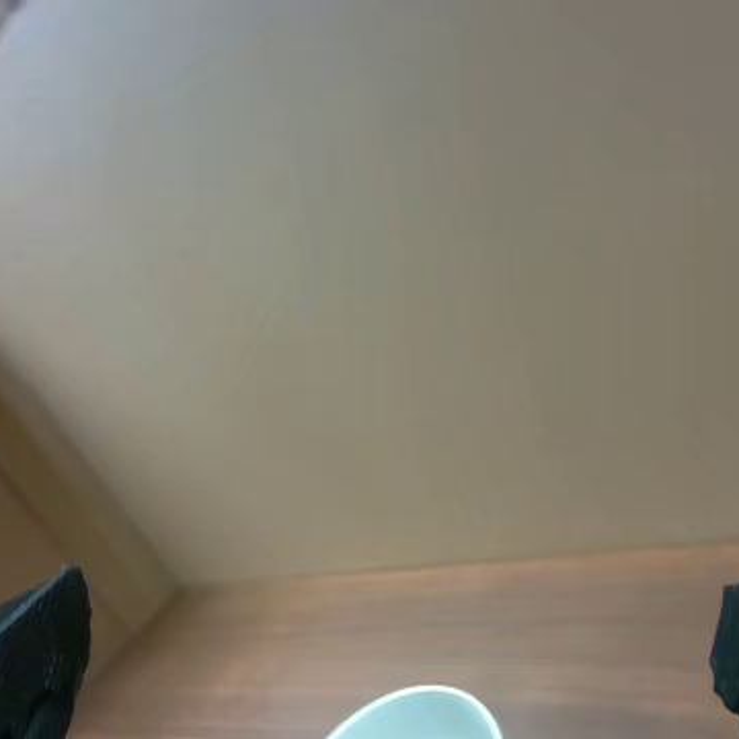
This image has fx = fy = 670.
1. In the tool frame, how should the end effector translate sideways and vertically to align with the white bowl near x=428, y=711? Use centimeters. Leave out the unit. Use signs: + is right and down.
(0.8, 35.9)
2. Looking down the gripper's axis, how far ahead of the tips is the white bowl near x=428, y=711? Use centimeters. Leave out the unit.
26.6
